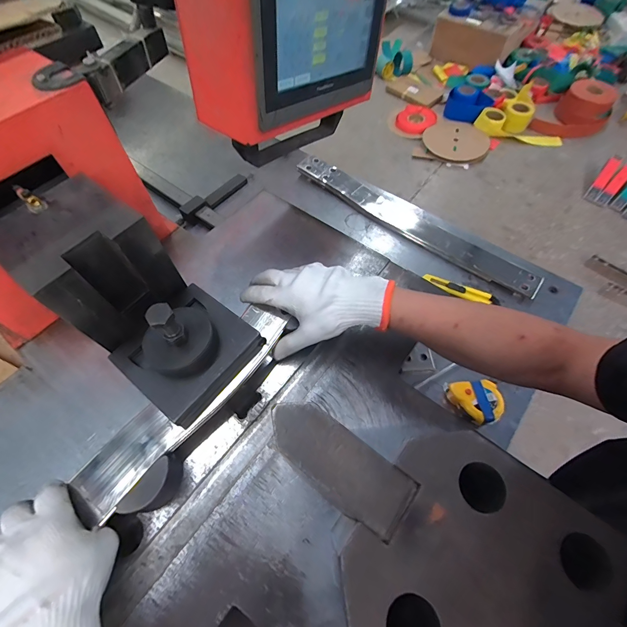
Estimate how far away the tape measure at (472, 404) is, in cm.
51.6
